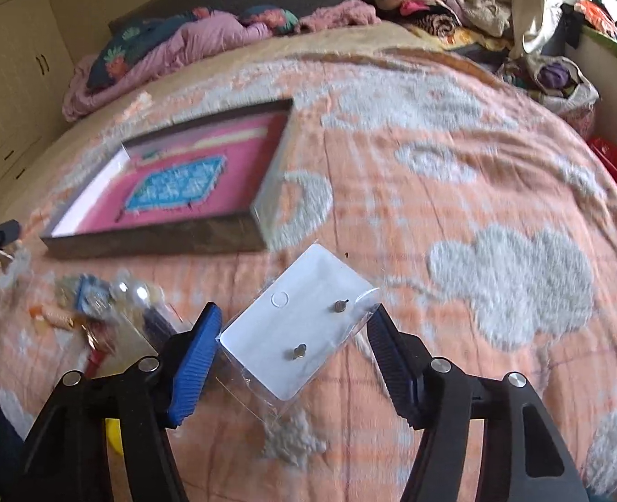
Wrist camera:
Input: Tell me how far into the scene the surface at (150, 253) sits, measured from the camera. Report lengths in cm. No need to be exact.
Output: 22 cm
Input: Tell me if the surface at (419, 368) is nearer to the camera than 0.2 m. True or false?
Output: true
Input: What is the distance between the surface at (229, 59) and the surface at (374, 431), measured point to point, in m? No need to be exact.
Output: 1.23 m
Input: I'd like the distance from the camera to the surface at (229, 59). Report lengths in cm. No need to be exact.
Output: 92 cm
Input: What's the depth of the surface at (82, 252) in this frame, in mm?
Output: 232 mm
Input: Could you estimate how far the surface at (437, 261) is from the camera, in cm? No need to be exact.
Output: 17 cm
